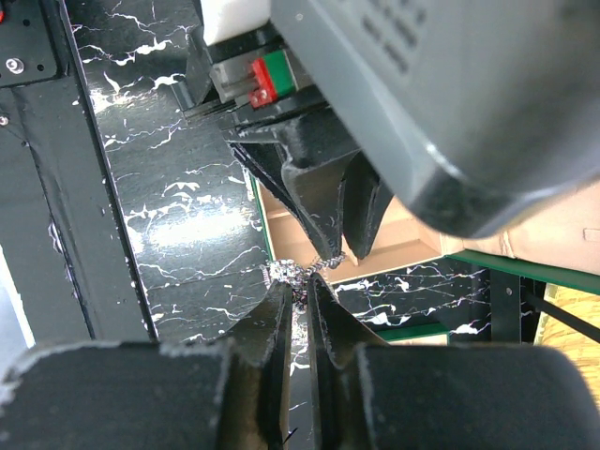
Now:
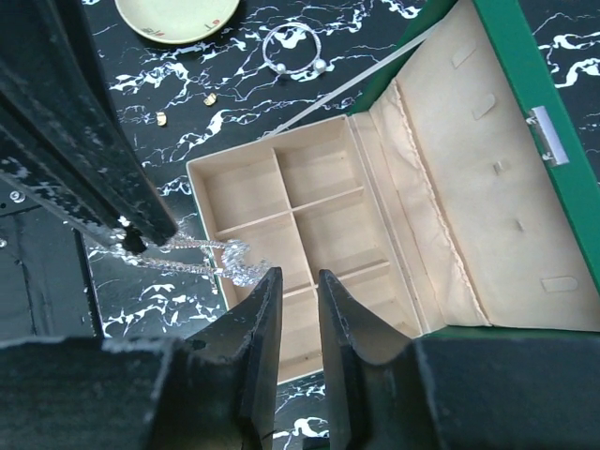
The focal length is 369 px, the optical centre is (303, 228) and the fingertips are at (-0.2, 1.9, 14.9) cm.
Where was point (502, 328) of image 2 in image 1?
[526, 262]
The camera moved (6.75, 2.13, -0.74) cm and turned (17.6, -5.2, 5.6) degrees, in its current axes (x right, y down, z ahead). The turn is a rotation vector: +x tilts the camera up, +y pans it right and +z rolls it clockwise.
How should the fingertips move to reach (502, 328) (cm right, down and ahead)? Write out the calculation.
Same point in image 1: (526, 262)
Lens distortion: small
With the camera's turn undone = (526, 262) rotated by (-17.6, 5.2, -5.6) degrees = (602, 362)
Shift in x = 602 - 502 = 100 px
Pixels from centre = 602 - 303 = 299 px
Depth = (focal length * move right - pixels from centre * move ahead) / shift = (369 * 6.75 - 299 * (-0.74)) / 100 = (2490.75 - (-221.26)) / 100 = 2712.01 / 100 = 27.1 cm
Right of the camera ~ 14.8 cm
Down from the camera ~ 7.4 cm
Offset = (right, down, depth) - fingertips = (14.8, 7.4, 27.1) - (-0.2, 1.9, 14.9) = (15.0, 5.5, 12.2) cm
If I closed now, would that point be between the fingertips? no
